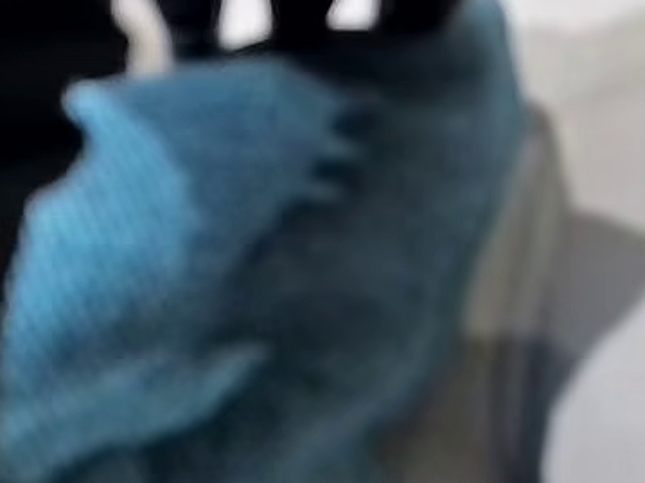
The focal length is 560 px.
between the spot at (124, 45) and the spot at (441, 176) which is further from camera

spot at (441, 176)

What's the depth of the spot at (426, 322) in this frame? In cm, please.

12.6

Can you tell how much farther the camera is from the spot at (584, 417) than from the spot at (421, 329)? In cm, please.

4.4

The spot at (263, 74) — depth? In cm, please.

11.1

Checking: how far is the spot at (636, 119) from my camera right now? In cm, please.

17.5

